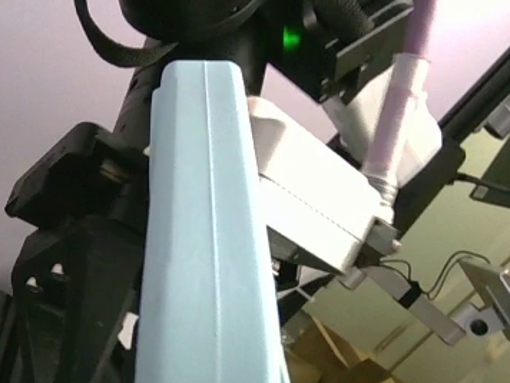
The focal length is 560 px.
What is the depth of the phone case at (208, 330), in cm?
6.0
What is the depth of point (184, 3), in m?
0.194
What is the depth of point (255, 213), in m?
0.070
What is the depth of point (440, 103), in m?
0.712
